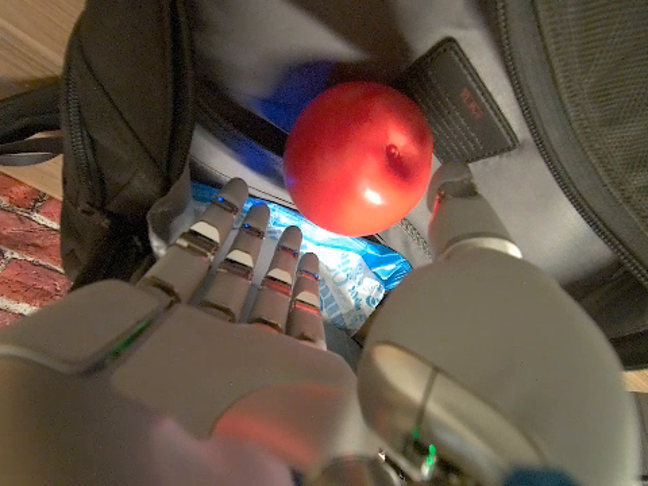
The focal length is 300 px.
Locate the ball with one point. (358, 159)
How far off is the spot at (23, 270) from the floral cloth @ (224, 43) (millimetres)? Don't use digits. Not found
